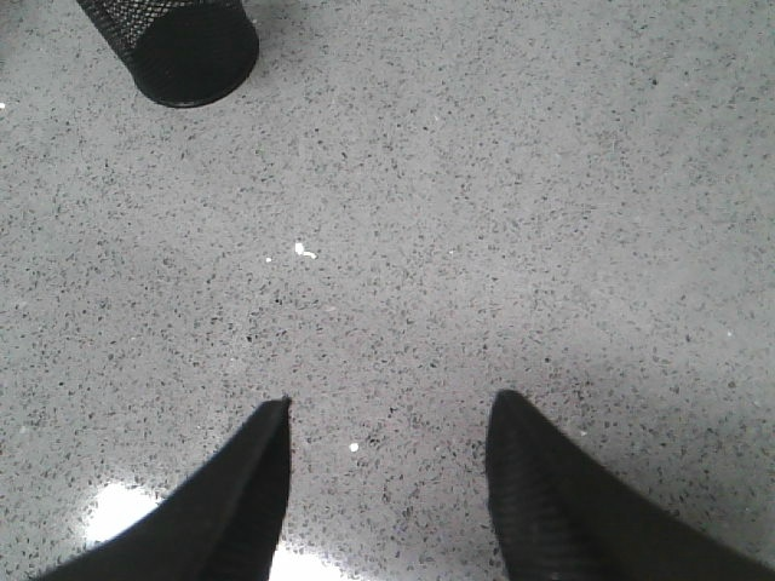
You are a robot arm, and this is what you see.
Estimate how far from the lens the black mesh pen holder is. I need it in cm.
Somewhere near 33.4 cm.

